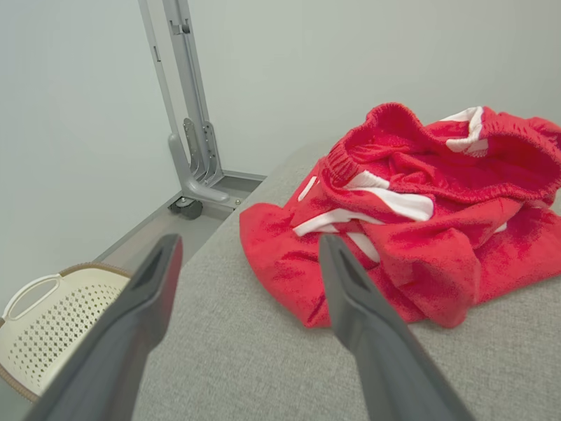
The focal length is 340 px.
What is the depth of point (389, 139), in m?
0.28
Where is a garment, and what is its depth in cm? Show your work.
Pixel: (431, 192)
Opposite edges: (240, 215), (557, 215)
Apparent span = 557 - 240 = 317 px
Actual span ≈ 23.1 cm
Depth = focal length × actual span / apparent span = 340 × 23.1 / 317 = 24.8 cm
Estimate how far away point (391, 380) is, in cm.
6.4
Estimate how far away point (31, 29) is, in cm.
56.8
